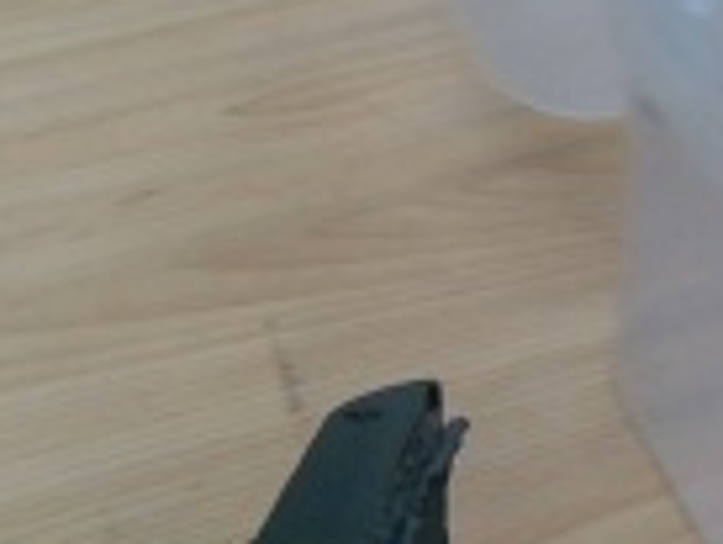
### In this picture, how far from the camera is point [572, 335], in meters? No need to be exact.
About 0.26 meters

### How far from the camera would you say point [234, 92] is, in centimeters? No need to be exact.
About 34 centimeters

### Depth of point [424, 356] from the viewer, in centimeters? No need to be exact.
About 26 centimeters

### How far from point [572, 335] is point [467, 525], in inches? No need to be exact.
About 2 inches

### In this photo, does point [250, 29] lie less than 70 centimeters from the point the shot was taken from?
Yes

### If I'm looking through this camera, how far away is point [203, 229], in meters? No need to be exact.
About 0.30 meters

